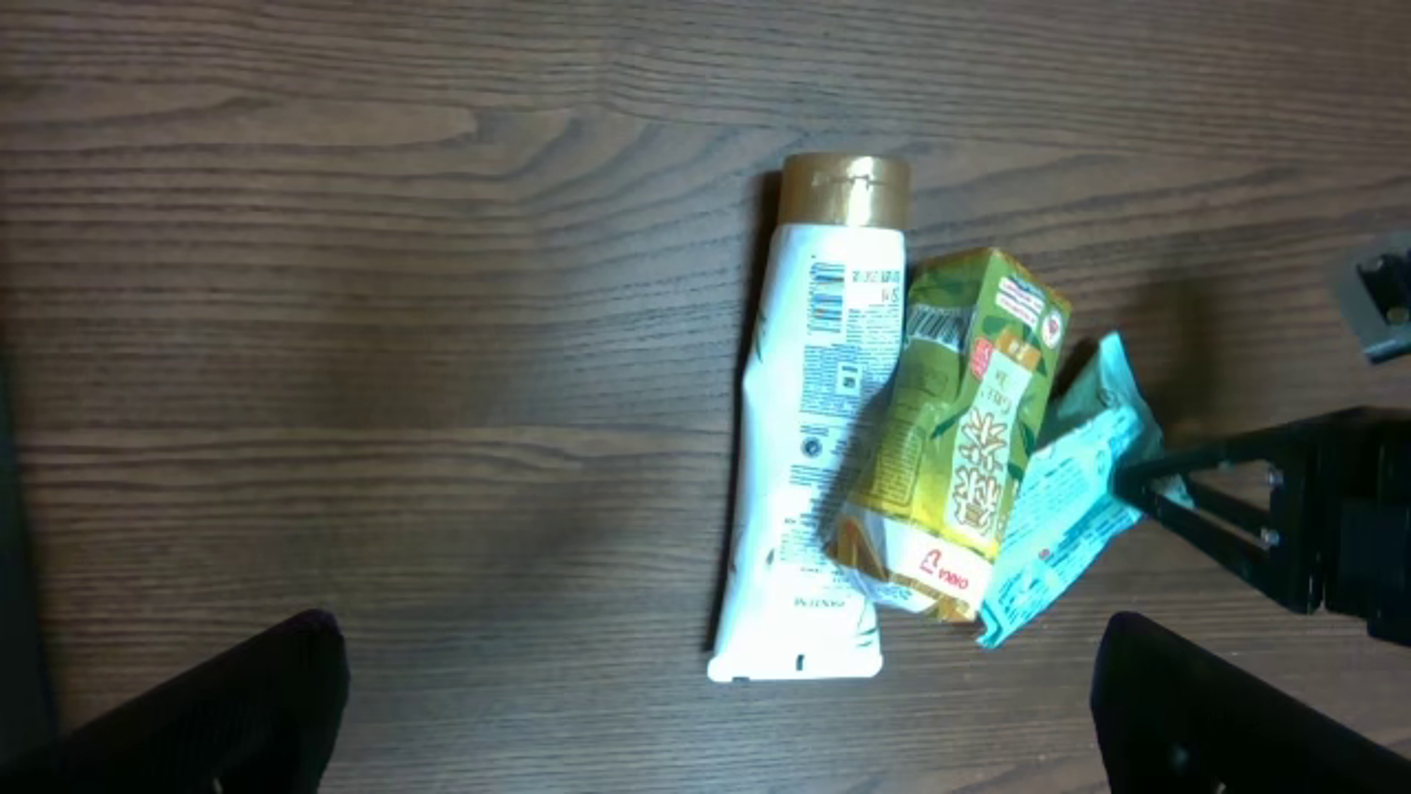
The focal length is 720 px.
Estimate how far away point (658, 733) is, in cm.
30.3
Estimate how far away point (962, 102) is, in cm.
30.1
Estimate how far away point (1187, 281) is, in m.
0.326
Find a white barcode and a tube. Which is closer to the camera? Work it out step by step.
White barcode: pixel (825, 279), depth ≈ 25.8 cm
Tube: pixel (796, 631), depth ≈ 28.6 cm
Comparison: 25.8 < 28.6
Answer: white barcode
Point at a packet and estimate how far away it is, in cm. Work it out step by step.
Pixel: (922, 514)
Edge pixels: (896, 605), (1008, 257)
Span in pixels = √((1008 − 896)² + (605 − 257)²) = 366 px
True span ≈ 13.1 cm
Distance from the camera = focal length × true span ÷ span in pixels = 720 × 13.1 ÷ 366 = 25.8 cm
